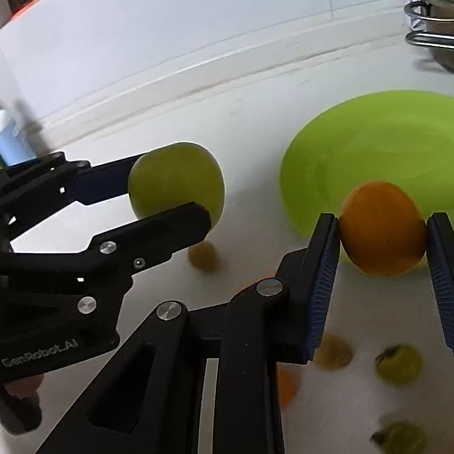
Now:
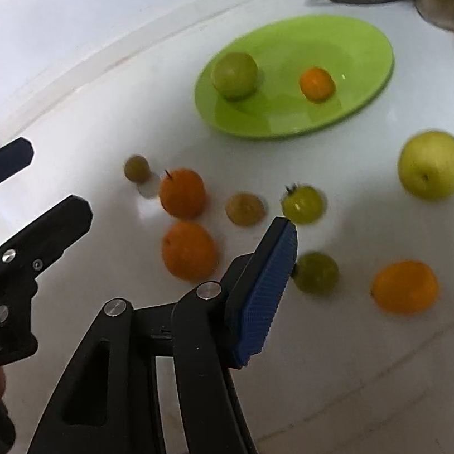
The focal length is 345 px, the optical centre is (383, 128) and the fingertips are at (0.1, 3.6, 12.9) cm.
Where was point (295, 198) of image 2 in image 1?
[393, 359]
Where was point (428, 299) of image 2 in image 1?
out of view
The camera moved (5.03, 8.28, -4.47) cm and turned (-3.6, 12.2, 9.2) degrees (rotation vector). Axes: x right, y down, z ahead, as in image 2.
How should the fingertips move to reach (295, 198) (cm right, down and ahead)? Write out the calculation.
Same point in image 1: (393, 359)
Lens distortion: too large to triangulate
Depth ~ 22.6 cm
Right of the camera ~ -5.9 cm
Down from the camera ~ 4.8 cm
Offset = (right, down, depth) - fingertips = (-5.9, 4.8, 22.6) - (0.1, 3.6, 12.9) = (-6.0, 1.2, 9.7) cm
Is that point where the fingertips would close? no
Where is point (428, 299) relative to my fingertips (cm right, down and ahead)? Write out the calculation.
Same point in image 1: out of view, so can't triangulate
Depth ~ 17.5 cm
Right of the camera ~ 2.5 cm
Down from the camera ~ 9.6 cm
Offset = (right, down, depth) - fingertips = (2.5, 9.6, 17.5) - (0.1, 3.6, 12.9) = (2.4, 6.0, 4.6) cm
Is that point where the fingertips would close? no
